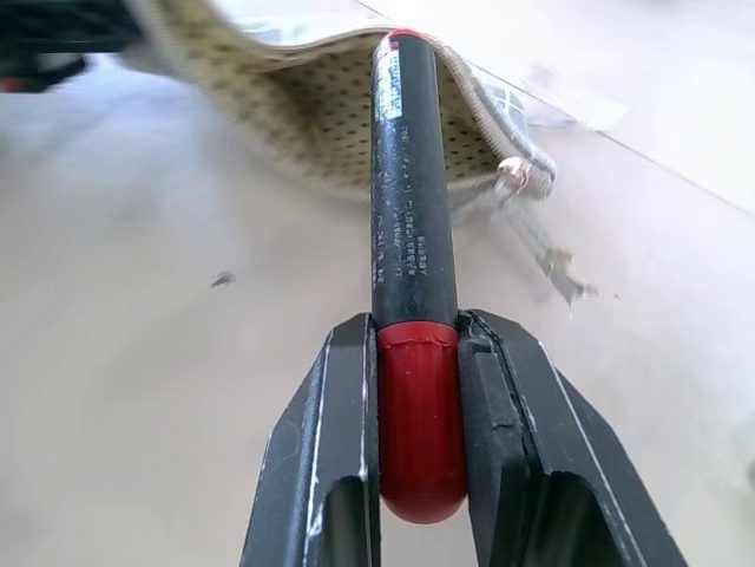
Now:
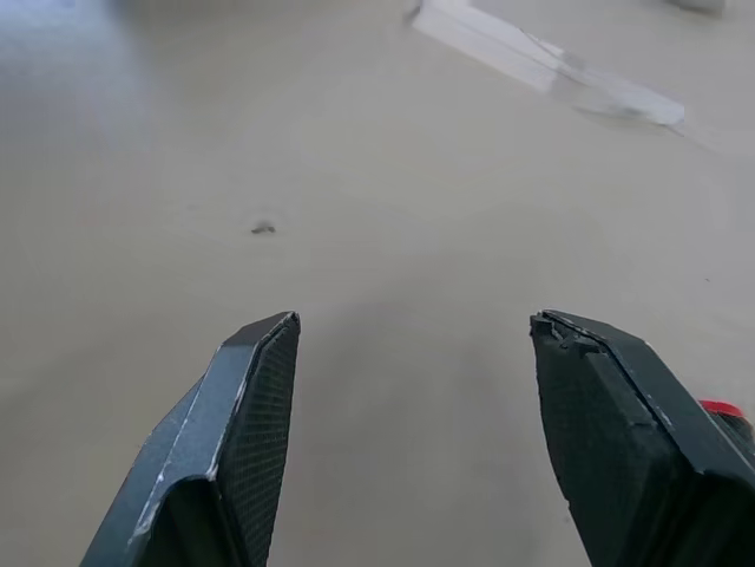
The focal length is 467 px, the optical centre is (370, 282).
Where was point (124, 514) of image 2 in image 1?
on the gripper
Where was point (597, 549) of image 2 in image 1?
on the gripper
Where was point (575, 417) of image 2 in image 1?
on the gripper
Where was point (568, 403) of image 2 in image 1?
on the gripper
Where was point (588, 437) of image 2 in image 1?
on the gripper
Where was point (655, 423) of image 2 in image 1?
on the gripper
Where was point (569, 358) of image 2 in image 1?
on the gripper
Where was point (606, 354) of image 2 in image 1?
on the gripper
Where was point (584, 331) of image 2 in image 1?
on the gripper
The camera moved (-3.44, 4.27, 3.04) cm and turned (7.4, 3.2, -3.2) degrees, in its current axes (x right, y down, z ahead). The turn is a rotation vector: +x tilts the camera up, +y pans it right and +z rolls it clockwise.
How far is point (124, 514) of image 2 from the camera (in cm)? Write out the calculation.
Match in image 1: it moves with the camera, so can't triangulate
Estimated depth: about 5.5 cm
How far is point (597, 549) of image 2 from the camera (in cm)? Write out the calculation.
Match in image 1: it moves with the camera, so can't triangulate
Estimated depth: about 6.8 cm
